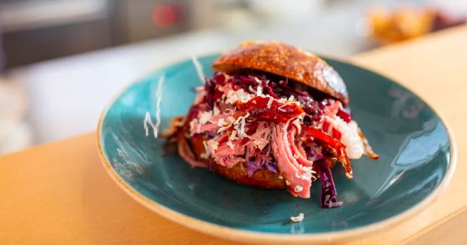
<question>Camera distance of the roasted red pepper strip near <267, 111>?
a: 50.1 cm
b: 22.8 cm</question>
<answer>a</answer>
<question>In three-dimensional space, how far apart are the sandwich near <271, 121> and the roasted red pepper strip near <267, 111> (cm)?</question>
<answer>0.9 cm</answer>
<question>I'd like the distance from the camera to the purple cabbage shred near <327, 185>.
a: 33.5 cm
b: 50.3 cm
c: 113.2 cm
d: 75.4 cm</question>
<answer>b</answer>
<question>Depth of the sandwich from the viewer?
a: 32.9 cm
b: 50.4 cm</question>
<answer>b</answer>
<question>camera to the toasted bun near <284, 65> distance pls
a: 74.0 cm
b: 105.5 cm
c: 51.9 cm
d: 150.5 cm</question>
<answer>c</answer>
<question>Pixel <42, 204> is how far from the camera?
a: 49.2 cm
b: 86.8 cm</question>
<answer>a</answer>
<question>depth from camera for pixel <255, 206>
a: 32.5 cm
b: 21.2 cm
c: 49.7 cm</question>
<answer>c</answer>
